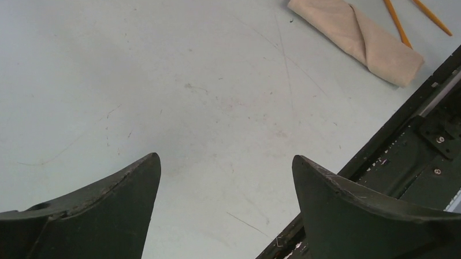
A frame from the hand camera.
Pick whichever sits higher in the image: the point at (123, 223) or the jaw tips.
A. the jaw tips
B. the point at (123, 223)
A
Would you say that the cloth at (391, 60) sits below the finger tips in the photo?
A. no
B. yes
A
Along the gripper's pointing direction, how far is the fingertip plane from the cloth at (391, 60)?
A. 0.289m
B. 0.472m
A
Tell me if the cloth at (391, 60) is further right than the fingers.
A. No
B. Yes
B
